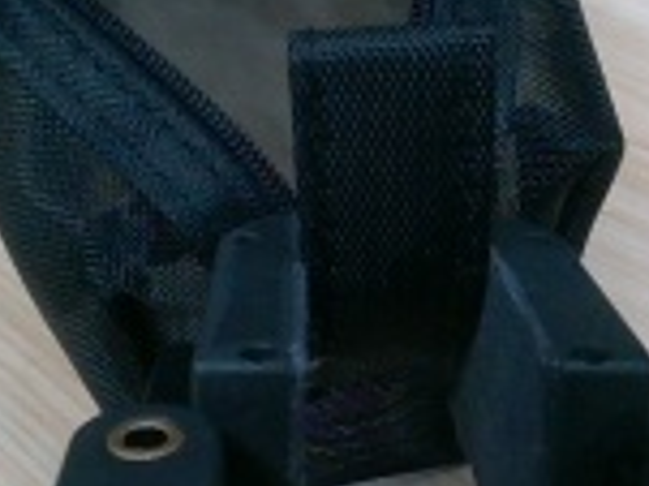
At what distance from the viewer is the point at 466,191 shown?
0.089 metres

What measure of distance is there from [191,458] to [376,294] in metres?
0.030

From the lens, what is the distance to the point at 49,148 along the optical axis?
10.4 cm

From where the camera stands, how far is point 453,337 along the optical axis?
0.095m

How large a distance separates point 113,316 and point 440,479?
65 millimetres

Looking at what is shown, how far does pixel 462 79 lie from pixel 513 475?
0.116 ft

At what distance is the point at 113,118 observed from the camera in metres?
0.099

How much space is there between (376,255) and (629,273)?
9.7cm

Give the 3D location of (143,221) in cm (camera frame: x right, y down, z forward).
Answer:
(-1.9, -0.2, 9.9)

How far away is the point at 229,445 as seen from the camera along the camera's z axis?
0.074 metres

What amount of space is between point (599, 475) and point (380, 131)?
1.38 inches

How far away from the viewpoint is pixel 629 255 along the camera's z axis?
176 mm

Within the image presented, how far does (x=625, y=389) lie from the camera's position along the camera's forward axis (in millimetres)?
74

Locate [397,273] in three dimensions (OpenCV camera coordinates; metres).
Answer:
(0.007, 0.003, 0.091)

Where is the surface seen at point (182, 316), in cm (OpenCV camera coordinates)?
(-1.6, 0.8, 10.2)

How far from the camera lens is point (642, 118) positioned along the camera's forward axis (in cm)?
20.1

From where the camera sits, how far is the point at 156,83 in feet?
0.323
